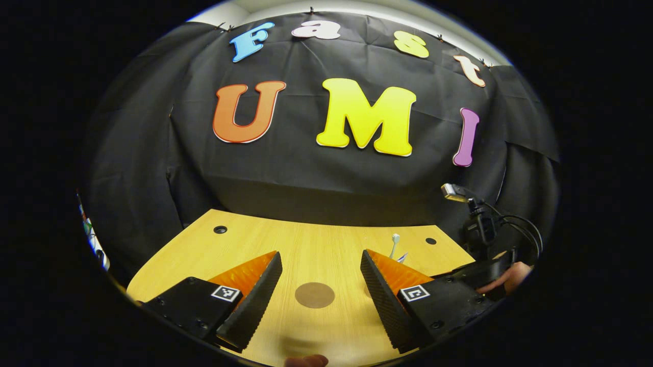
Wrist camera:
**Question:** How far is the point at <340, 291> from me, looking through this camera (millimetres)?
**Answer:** Approximately 330 millimetres.

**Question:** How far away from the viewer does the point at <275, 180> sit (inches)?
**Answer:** Approximately 21.8 inches.

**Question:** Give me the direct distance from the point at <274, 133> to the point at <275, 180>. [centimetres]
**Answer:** Approximately 18.5 centimetres.

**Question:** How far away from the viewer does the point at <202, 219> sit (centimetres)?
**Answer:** Approximately 51.5 centimetres.

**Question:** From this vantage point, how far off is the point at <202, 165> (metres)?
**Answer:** Approximately 0.507 metres.

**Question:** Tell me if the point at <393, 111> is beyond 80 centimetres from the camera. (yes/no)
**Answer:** No.

